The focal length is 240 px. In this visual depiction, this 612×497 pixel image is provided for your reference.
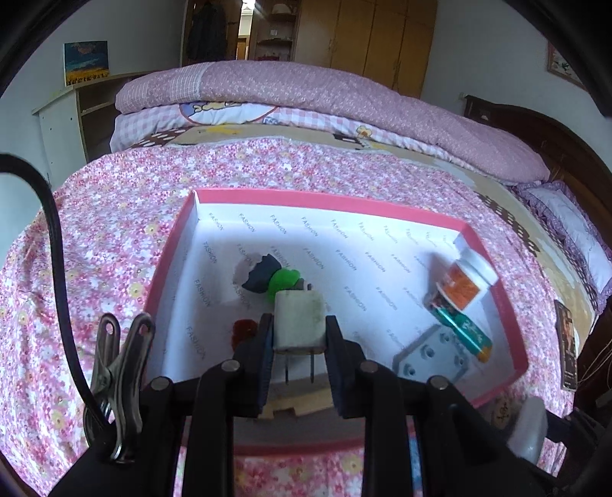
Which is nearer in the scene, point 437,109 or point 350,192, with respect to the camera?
point 350,192

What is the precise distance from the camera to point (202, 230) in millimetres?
184

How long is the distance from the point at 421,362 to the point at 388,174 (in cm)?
33.5

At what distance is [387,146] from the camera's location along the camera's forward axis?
61.0 cm

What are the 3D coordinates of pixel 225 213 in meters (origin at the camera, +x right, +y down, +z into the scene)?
(-0.059, -0.040, 0.188)

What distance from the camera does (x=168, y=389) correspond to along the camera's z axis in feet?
0.214

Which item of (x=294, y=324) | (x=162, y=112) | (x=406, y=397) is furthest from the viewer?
(x=162, y=112)

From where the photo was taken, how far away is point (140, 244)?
0.168 meters

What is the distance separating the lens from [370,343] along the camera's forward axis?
0.145m

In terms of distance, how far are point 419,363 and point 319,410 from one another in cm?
7.8

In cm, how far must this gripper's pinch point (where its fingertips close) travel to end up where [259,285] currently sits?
3.2

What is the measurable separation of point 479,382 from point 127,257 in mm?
312

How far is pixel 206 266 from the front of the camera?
163mm

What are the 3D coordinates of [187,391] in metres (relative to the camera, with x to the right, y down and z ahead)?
(-0.040, 0.048, 0.070)

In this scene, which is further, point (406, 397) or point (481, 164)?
point (481, 164)

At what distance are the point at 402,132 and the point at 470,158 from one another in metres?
0.335

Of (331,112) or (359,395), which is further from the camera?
(331,112)

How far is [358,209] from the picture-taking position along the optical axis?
0.200 m

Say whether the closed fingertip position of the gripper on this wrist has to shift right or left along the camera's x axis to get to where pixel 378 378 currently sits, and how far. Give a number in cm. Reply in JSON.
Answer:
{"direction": "right", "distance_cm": 2.9}

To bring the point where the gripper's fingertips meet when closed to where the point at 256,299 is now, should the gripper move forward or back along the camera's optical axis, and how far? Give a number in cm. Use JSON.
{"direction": "forward", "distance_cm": 2.3}

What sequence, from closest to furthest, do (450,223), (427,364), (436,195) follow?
(427,364) < (450,223) < (436,195)

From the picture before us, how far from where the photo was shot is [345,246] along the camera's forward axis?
7.72 inches

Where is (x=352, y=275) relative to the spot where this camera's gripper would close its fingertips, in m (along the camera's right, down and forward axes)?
(0.044, -0.024, 0.048)

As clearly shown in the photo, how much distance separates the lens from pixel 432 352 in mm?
138

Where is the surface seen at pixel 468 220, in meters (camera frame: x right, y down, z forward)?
(0.296, -0.071, 0.317)

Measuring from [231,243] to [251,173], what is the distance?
15.4 cm

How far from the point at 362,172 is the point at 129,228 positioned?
13.46 inches
